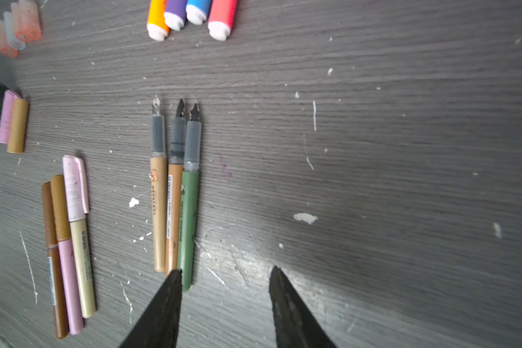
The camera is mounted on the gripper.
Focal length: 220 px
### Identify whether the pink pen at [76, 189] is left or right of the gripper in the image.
Left

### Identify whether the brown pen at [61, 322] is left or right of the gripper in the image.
Left

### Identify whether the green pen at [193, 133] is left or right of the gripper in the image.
Left

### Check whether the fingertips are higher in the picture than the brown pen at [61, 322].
Yes

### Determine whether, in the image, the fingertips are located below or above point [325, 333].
Above

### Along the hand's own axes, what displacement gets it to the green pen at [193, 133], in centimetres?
Left by 2.3 cm, up by 3.2 cm and forward by 8.2 cm

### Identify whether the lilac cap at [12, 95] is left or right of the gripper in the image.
Left

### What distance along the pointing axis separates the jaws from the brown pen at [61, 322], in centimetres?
About 5.7 cm

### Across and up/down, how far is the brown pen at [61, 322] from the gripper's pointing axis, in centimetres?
Left by 15.6 cm and down by 13.7 cm

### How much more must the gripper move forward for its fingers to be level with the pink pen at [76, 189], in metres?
About 0.104 m

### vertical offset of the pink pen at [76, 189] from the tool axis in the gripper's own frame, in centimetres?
Down by 2.7 cm

